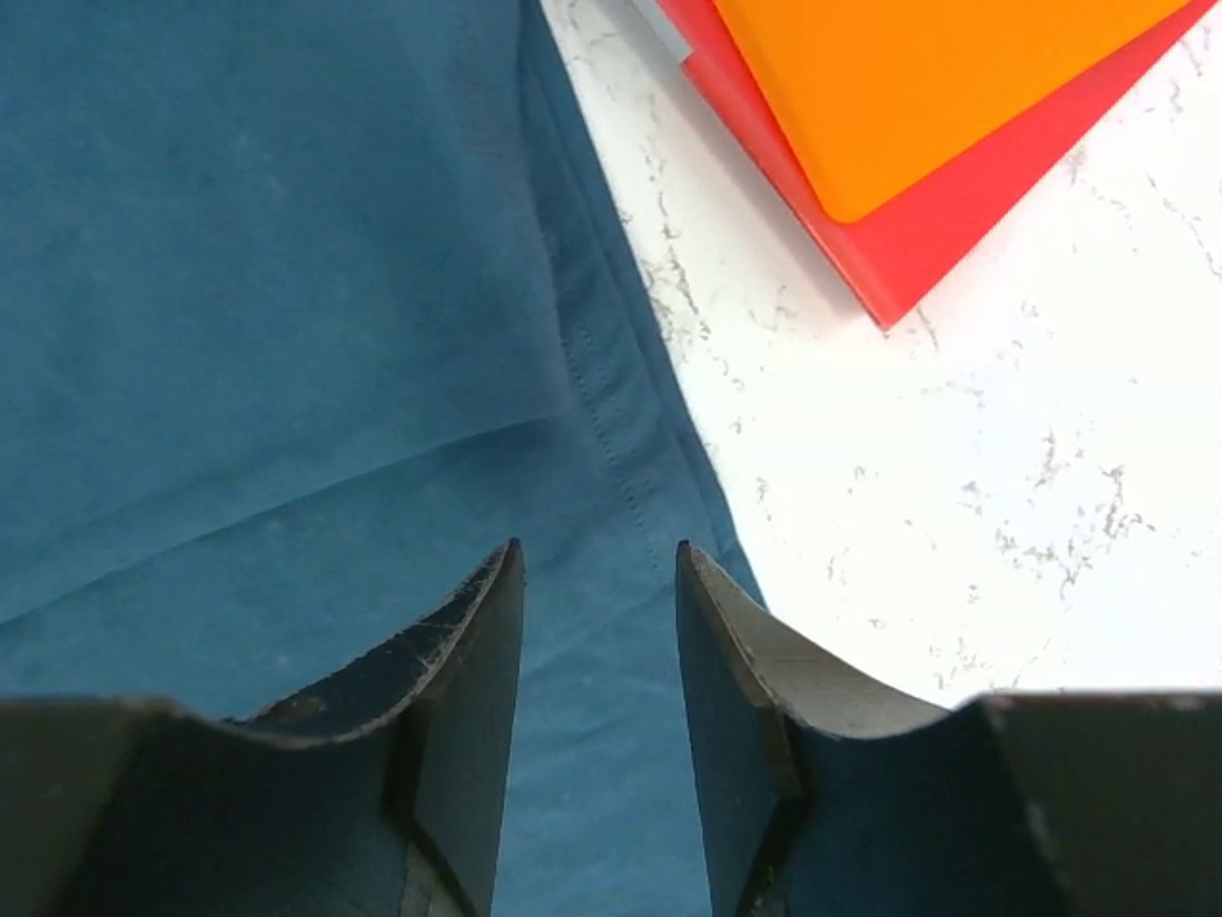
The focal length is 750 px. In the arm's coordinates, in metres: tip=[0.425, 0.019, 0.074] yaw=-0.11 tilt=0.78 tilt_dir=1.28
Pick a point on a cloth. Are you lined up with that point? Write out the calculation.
Cloth: pixel (333, 342)
Where the gripper would land if lowered vertically: (561, 514)
Offset right in the image ≈ -0.058 m
Offset up in the image ≈ 0.047 m
Image right, in the arm's axes = (cos(yaw), sin(yaw)) = (cos(-0.11), sin(-0.11)) = (0.994, -0.110)
Image up, in the arm's axes = (-sin(yaw), cos(yaw)) = (0.110, 0.994)
Move = offset right × image right + offset up × image up = -0.058 × (0.994, -0.110) + 0.047 × (0.110, 0.994) = (-0.052, 0.053) m
Goal = tip + move = (0.425, 0.019) + (-0.052, 0.053) = (0.373, 0.072) m
Distance to move = √((-0.052)² + 0.053²) = 0.074 m
Lined up (within 0.02 m)? 0.074 ≥ 0.02, so no
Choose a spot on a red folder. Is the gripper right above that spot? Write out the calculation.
Red folder: pixel (905, 247)
Where the gripper would land if lowered vertically: (561, 514)
Offset right in the image ≈ 0.090 m
Offset up in the image ≈ 0.071 m
Image right, in the arm's axes = (cos(yaw), sin(yaw)) = (cos(-0.11), sin(-0.11)) = (0.994, -0.110)
Image up, in the arm's axes = (-sin(yaw), cos(yaw)) = (0.110, 0.994)
Move = offset right × image right + offset up × image up = 0.090 × (0.994, -0.110) + 0.071 × (0.110, 0.994) = (0.097, 0.061) m
Goal = tip + move = (0.425, 0.019) + (0.097, 0.061) = (0.522, 0.080) m
Distance to move = √(0.097² + 0.061²) = 0.115 m
Lined up (within 0.02 m)? 0.115 ≥ 0.02, so no
